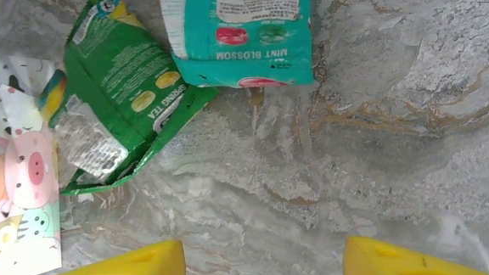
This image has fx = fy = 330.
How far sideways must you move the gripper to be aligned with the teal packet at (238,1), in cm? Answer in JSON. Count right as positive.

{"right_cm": -1.4}

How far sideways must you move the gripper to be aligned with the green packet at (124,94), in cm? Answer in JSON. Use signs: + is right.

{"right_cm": -9.9}

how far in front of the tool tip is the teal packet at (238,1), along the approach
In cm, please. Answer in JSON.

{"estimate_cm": 14.3}

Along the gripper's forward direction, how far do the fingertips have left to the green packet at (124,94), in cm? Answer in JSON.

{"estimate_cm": 15.7}

